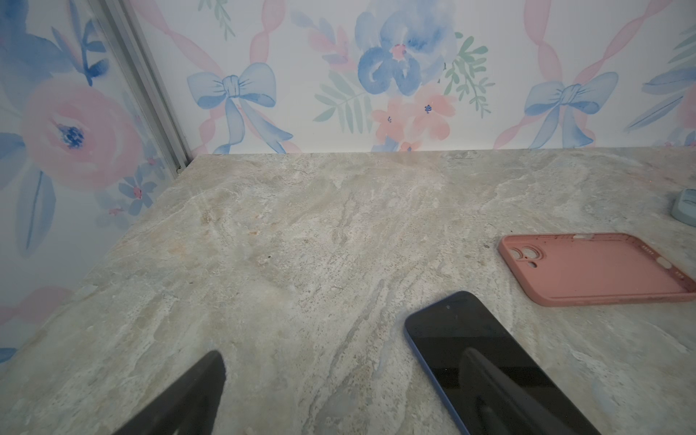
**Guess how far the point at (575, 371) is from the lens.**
Approximately 17.6 centimetres

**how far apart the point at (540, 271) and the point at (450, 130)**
Approximately 29.5 centimetres

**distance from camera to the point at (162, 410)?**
Approximately 6.5 centimetres

